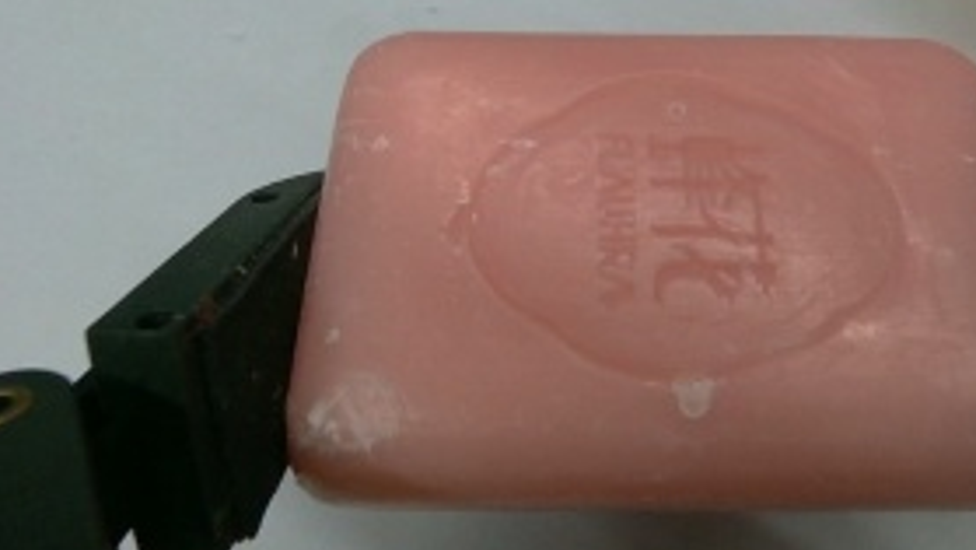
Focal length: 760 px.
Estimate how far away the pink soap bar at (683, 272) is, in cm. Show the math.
Actual size ≈ 5.0 cm
Edges: (683, 40), (683, 506)
Size in pixels = 506 − 40 = 466 px
Distance = focal length × actual size / size in pixels = 760 × 5.0 / 466 = 8.2 cm
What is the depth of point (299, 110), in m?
0.171
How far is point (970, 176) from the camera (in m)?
0.081
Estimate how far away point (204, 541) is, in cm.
6.9
